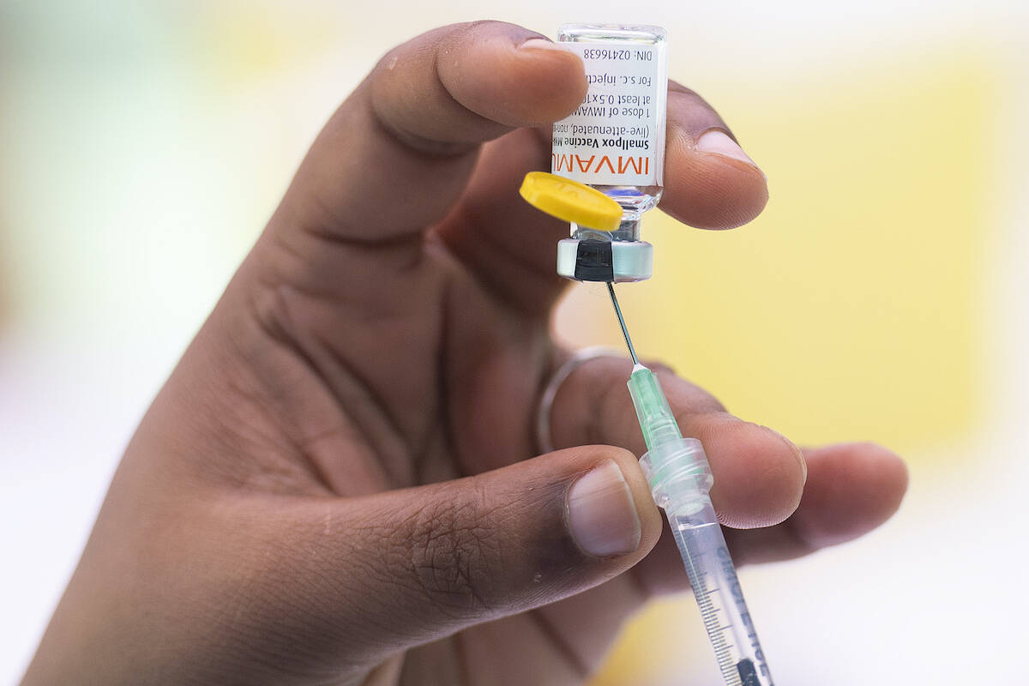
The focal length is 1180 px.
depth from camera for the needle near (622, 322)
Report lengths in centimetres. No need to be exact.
18 cm

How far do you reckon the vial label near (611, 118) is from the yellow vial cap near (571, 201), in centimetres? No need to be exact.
2 cm

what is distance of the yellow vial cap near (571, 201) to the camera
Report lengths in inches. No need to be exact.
6 in

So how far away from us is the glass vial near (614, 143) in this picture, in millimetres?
171 mm

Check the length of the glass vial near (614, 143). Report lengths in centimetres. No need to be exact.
4 cm

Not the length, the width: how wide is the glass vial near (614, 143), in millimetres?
16 mm

